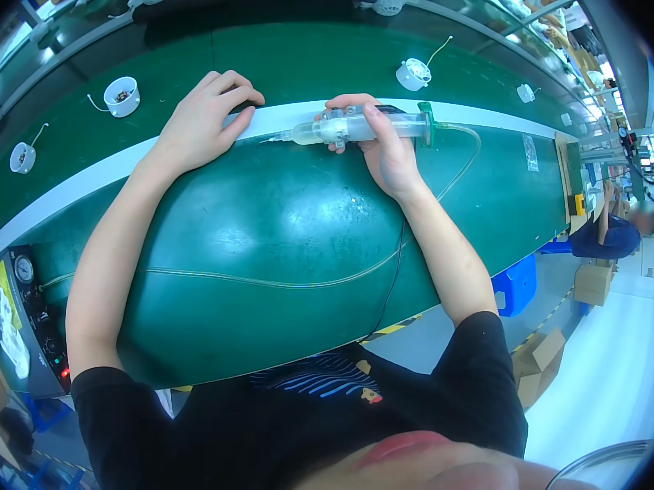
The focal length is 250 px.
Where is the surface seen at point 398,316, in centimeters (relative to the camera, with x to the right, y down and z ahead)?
(11.0, 10.8, 36.1)

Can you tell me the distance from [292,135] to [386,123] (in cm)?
10.4

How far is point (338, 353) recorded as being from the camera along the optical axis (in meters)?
0.394

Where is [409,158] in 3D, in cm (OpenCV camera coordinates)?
(9.2, -9.6, 25.6)

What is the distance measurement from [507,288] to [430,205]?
0.999m

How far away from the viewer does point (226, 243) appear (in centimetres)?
28.4

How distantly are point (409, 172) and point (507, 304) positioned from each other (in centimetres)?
110.5

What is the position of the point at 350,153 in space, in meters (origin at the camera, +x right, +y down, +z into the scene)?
(0.032, -0.120, 0.316)

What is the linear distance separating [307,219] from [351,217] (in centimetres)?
5.9

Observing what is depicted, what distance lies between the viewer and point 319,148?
12.07 inches

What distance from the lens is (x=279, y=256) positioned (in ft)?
0.995

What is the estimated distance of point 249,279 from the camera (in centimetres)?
29.7

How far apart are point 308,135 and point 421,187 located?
146mm

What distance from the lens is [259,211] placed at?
0.960ft

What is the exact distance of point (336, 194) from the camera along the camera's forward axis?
31.9 cm

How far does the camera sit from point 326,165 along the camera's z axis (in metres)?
0.311

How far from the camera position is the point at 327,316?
1.089ft
